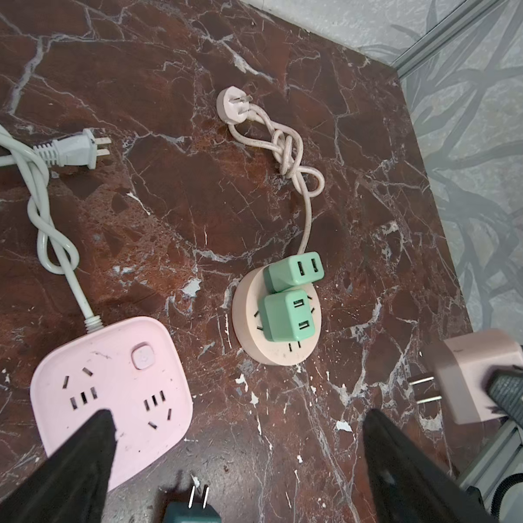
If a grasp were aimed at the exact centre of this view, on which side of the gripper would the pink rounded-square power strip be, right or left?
left
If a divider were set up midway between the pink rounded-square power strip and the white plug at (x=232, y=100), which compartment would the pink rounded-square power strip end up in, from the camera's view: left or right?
left
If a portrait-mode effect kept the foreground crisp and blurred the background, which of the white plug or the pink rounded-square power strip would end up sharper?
the pink rounded-square power strip
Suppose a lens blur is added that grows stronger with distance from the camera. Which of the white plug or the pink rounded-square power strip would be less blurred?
the pink rounded-square power strip
